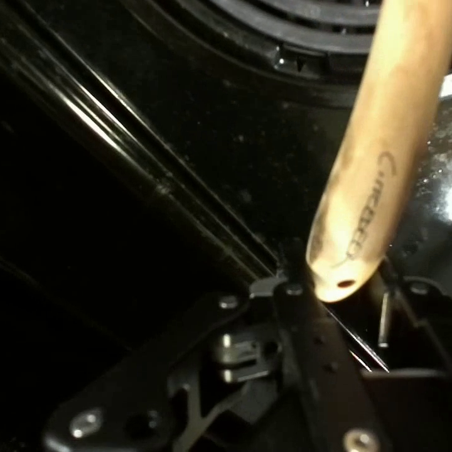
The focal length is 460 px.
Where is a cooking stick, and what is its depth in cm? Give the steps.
Location: (355, 248)
Opposite edges: (345, 134), (420, 158)
Span in the image = √((420 − 345)² + (158 − 134)²) = 79 px
Real span ≈ 2.3 cm
Distance from the camera = focal length × real span ÷ span in the image = 460 × 2.3 ÷ 79 = 13.4 cm
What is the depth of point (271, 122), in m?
0.227
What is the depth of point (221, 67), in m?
0.206
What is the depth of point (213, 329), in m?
0.108
